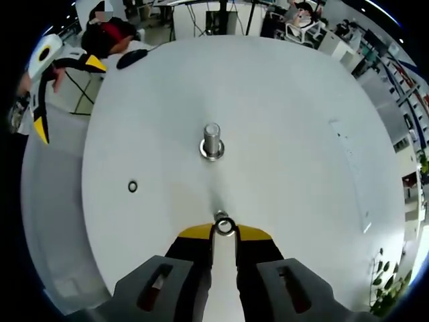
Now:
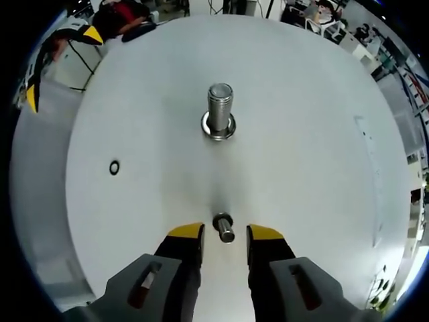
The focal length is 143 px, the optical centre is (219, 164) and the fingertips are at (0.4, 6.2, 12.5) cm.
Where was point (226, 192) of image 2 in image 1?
[222, 200]
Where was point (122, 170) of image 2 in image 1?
[139, 188]
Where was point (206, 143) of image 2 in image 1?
[203, 163]
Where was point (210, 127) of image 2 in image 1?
[205, 151]
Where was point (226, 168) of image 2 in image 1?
[220, 181]
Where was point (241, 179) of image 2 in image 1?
[233, 188]
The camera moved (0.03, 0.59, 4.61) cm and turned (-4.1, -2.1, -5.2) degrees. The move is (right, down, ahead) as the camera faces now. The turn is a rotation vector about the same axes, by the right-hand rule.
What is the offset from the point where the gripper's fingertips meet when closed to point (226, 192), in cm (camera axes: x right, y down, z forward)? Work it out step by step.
Match in image 1: (222, 200)
Lens distortion: small
Corrected for the turn = (222, 200) rotated by (4.1, 2.1, 5.2) degrees = (224, 190)
Shift in x = 224 - 226 = -2 px, too small to triangulate
Depth ≈ 14.5 cm
Right of the camera ≈ 0.7 cm
Down from the camera ≈ 3.0 cm
Offset = (right, down, depth) - fingertips = (0.7, 3.0, 14.5) - (0.4, 6.2, 12.5) = (0.3, -3.2, 2.0) cm
Between the fingers? no
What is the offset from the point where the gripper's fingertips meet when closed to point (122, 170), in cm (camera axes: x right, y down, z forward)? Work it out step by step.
Match in image 1: (139, 188)
Lens distortion: too large to triangulate
Depth ≈ 14.5 cm
Right of the camera ≈ -11.9 cm
Down from the camera ≈ 0.8 cm
Offset = (right, down, depth) - fingertips = (-11.9, 0.8, 14.5) - (0.4, 6.2, 12.5) = (-12.3, -5.4, 2.0) cm
Between the fingers? no
